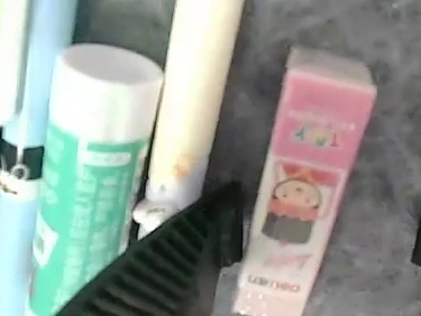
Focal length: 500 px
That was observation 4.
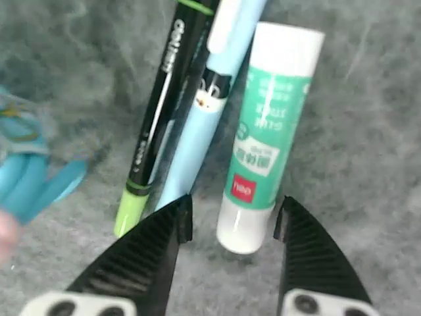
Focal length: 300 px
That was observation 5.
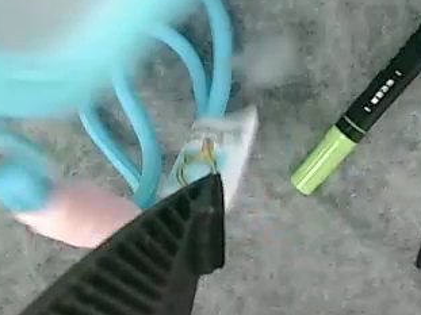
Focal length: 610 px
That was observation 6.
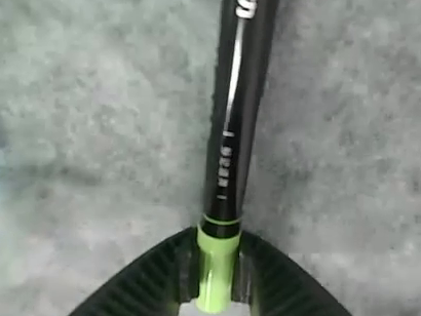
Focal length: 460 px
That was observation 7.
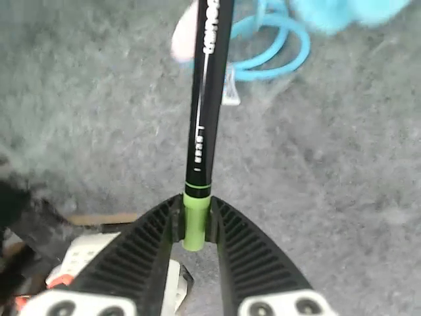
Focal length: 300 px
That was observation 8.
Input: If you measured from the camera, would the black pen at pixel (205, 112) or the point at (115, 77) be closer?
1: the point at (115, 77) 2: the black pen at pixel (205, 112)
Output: 2
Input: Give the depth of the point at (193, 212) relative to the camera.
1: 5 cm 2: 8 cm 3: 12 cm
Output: 3
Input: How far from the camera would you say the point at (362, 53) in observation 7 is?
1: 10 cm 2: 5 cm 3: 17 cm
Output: 1
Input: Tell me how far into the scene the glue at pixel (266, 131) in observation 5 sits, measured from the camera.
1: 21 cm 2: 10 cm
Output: 2
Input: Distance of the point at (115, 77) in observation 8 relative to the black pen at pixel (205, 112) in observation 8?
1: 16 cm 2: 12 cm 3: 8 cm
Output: 2
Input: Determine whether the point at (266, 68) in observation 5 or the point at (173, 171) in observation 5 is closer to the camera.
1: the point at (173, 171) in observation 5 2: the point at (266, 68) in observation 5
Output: 2
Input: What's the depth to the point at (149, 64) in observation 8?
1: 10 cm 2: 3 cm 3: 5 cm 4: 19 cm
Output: 4
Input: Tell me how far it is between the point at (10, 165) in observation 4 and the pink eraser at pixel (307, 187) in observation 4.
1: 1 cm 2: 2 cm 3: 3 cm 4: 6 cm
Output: 4
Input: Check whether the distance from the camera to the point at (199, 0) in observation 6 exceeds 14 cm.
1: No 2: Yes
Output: 2
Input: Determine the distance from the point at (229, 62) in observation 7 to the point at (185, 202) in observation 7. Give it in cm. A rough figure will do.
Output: 4 cm
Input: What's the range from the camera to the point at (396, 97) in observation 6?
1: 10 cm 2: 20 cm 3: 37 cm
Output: 2
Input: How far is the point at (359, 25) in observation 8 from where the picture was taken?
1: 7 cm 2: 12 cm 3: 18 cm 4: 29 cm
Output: 3
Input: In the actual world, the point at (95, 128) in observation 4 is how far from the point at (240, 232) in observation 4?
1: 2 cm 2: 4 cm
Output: 2
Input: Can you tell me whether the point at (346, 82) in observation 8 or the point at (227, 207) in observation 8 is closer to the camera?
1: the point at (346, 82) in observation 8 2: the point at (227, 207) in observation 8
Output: 2
